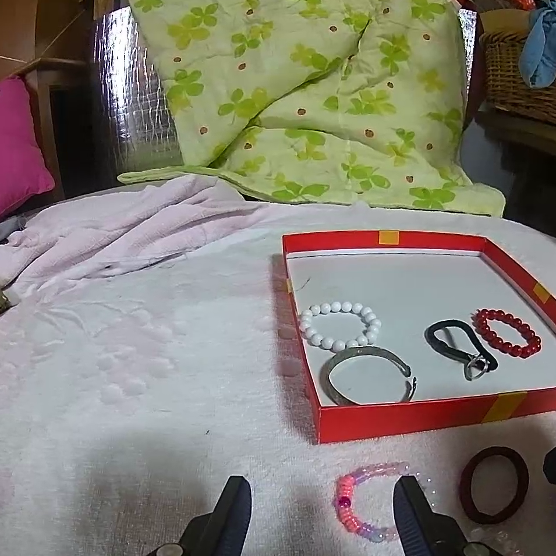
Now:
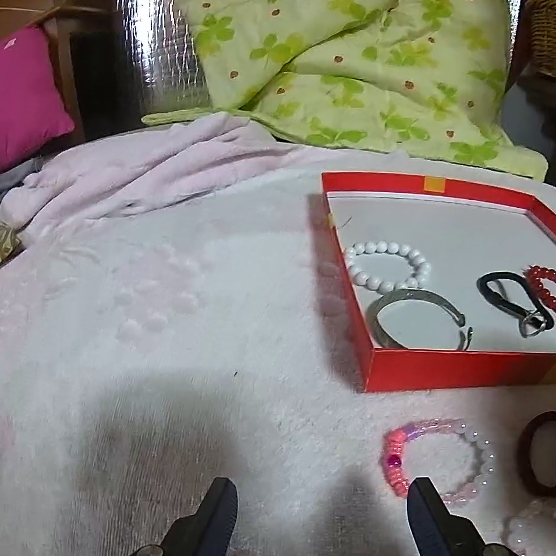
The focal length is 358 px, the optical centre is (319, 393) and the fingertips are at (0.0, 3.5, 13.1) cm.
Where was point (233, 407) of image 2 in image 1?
[205, 462]
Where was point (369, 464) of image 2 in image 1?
[323, 506]
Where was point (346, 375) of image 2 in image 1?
[302, 430]
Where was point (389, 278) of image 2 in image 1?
[341, 337]
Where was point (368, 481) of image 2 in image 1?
[322, 520]
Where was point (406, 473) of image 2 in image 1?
[355, 512]
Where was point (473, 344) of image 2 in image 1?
[417, 393]
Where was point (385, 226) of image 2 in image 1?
[341, 284]
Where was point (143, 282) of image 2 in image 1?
[122, 347]
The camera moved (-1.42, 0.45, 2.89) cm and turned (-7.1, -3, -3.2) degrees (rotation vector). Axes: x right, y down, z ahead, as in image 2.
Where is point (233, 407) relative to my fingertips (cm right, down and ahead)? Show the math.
Match in image 1: (205, 462)
Lens distortion: small
Corrected for the turn = (205, 462) rotated by (7.1, 3, 3.2) degrees = (225, 410)
Shift in x = 225 - 233 = -8 px, too small to triangulate
Depth ≈ 18.5 cm
Right of the camera = (x - centre x) × depth / focal length = (233 - 319) × 18.5 / 358 = -4.4 cm
Down from the camera = (y - centre y) × depth / focal length = (407 - 393) × 18.5 / 358 = 0.7 cm
From the fingertips = (right, down, depth) - fingertips = (-4.4, 0.7, 18.5) - (0.0, 3.5, 13.1) = (-4.4, -2.8, 5.4) cm
Would closing now pinch that exact spot? no
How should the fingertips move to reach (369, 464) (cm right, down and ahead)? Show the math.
Match in image 1: (323, 506)
Lens distortion: small
Corrected for the turn = (323, 506) rotated by (7.1, 3, 3.2) degrees = (336, 460)
Shift in x = 336 - 369 = -33 px
Pixels from centre = 336 - 319 = 17 px
Depth = (focal length × move right - pixels from centre × move ahead) / shift = (358 × (-1.42) - 17 × 2.89) / (-33) = (-508.36 - 49.13) / (-33) = -557.49 / (-33) = 16.9 cm
Right of the camera ≈ 2.4 cm
Down from the camera ≈ 3.5 cm
From the fingertips = (right, down, depth) - fingertips = (2.4, 3.5, 16.9) - (0.0, 3.5, 13.1) = (2.4, 0.0, 3.8) cm
Would closing now pinch that exact spot? no
